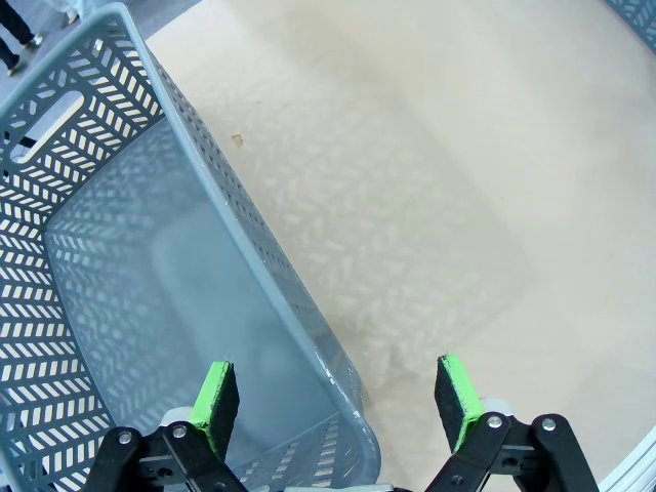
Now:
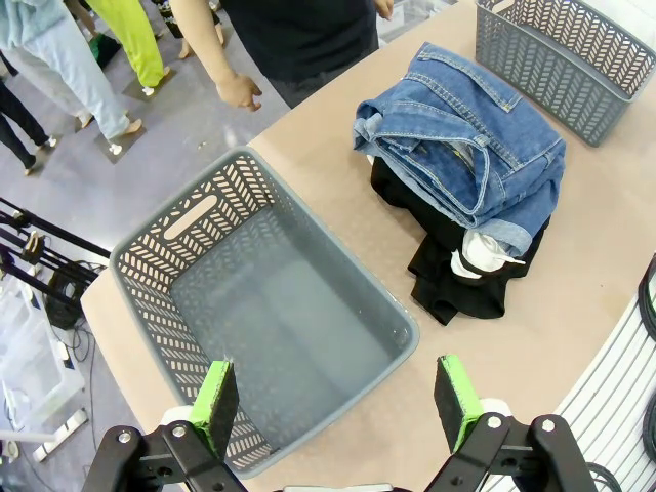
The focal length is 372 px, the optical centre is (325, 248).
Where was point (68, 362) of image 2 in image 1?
hidden
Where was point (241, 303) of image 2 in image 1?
[120, 265]
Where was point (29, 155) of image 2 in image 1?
[11, 56]
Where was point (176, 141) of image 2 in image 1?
hidden
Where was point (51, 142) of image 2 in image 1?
[36, 42]
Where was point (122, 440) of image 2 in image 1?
on the gripper
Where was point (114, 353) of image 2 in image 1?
out of view
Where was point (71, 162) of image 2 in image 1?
hidden
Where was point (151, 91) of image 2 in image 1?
out of view
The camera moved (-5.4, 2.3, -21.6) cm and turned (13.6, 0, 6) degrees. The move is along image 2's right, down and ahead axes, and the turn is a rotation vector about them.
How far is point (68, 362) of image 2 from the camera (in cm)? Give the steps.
Same point in image 1: hidden, so can't triangulate
Depth ≈ 136.7 cm
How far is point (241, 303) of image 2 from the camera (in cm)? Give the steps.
Same point in image 1: (120, 265)
Lens distortion: too large to triangulate
Depth ≈ 47.9 cm
